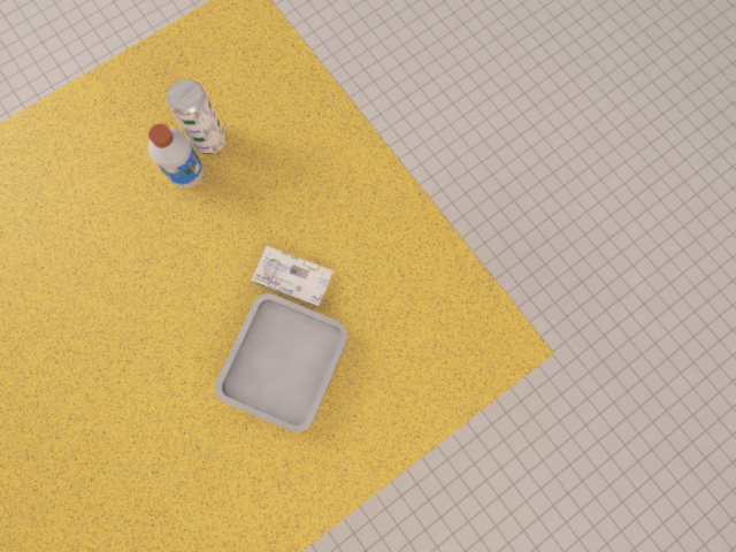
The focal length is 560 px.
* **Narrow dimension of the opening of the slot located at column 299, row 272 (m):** 0.015
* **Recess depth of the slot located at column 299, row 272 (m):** 0.011
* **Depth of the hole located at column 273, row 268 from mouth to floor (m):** 0.005
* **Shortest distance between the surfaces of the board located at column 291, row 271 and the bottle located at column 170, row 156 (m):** 0.155
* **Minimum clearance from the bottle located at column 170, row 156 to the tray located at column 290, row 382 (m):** 0.215
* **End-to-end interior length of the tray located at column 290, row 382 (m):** 0.148
